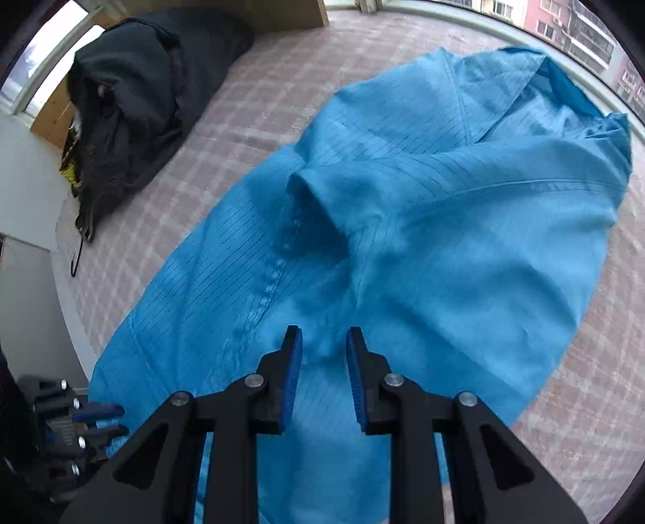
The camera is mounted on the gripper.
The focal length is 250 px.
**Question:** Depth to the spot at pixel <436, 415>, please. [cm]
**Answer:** 6.3 centimetres

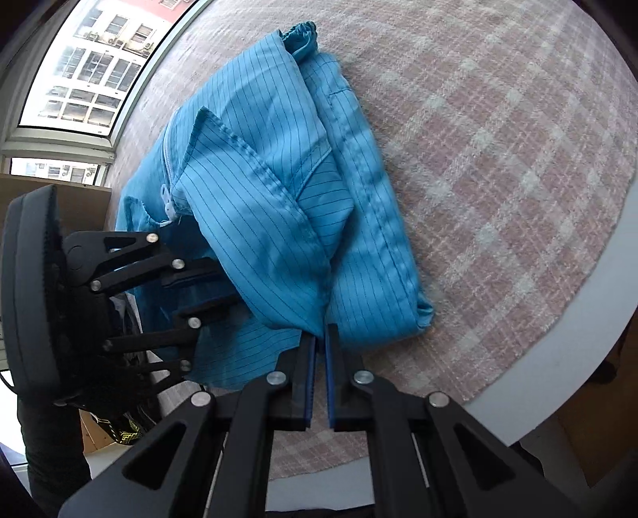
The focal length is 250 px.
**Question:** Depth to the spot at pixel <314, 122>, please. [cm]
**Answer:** 11.0 centimetres

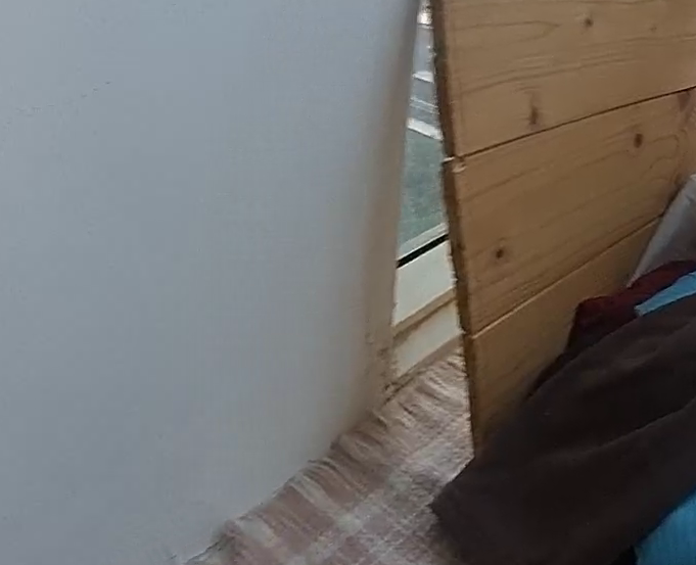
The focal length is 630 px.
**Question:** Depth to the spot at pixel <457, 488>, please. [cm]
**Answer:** 29.5 centimetres

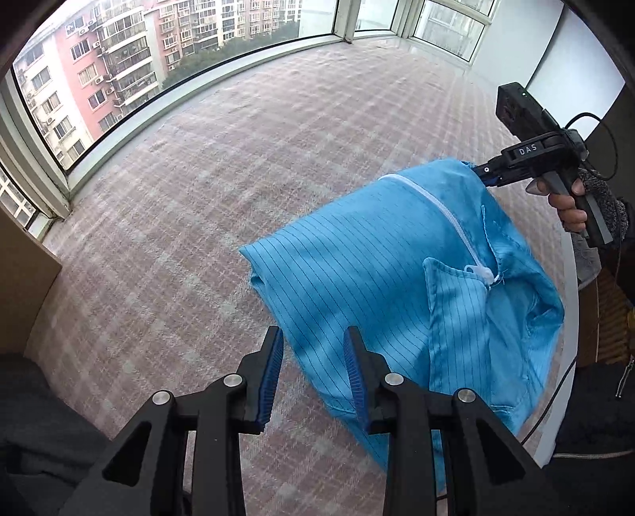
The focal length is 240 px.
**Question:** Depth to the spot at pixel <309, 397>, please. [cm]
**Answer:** 15.2 centimetres

